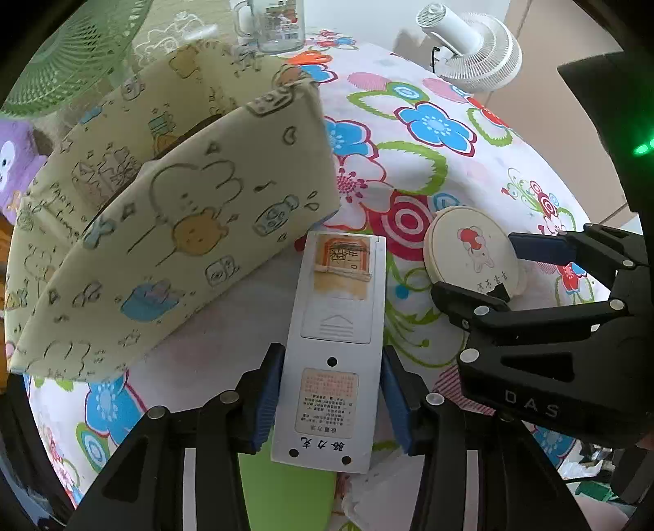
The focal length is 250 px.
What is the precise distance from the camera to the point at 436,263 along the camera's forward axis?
0.140 meters

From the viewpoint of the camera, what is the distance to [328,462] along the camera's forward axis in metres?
0.083

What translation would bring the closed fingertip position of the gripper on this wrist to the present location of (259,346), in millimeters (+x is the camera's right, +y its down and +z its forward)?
(-40, 1, 8)

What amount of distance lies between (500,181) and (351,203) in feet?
0.478

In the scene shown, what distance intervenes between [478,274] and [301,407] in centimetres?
13.2

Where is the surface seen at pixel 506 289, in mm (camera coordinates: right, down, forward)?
(121, 3, 140)

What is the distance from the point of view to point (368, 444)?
8.6cm

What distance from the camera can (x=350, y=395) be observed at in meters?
0.096

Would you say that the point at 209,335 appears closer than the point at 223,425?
No

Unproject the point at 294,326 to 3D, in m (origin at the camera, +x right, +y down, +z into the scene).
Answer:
(-0.017, 0.019, 0.117)

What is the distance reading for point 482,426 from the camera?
0.195 ft

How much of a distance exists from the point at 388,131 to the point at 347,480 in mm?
263

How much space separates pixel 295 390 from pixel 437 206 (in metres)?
0.152

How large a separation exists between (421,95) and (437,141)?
0.087 m

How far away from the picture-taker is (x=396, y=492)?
10.9cm

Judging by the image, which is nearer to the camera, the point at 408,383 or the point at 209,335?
the point at 408,383

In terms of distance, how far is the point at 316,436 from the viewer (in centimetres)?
8.7

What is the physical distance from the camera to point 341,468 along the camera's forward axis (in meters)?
0.082

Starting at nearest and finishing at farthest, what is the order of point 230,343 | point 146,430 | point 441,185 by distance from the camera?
point 146,430, point 230,343, point 441,185

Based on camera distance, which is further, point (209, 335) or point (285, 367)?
point (209, 335)

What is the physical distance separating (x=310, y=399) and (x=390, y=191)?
0.144 metres

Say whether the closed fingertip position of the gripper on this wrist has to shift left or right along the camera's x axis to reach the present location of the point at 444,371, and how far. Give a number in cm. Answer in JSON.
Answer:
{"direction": "right", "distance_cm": 6.9}

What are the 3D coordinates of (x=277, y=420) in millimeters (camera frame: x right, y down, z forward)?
(-21, 56, 92)

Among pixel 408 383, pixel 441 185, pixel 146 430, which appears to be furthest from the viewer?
pixel 441 185

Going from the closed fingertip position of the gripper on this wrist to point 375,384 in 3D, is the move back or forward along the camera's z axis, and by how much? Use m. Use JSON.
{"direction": "back", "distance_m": 0.033}

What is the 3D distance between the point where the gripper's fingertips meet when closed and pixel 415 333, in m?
0.052

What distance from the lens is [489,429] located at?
2.26 inches
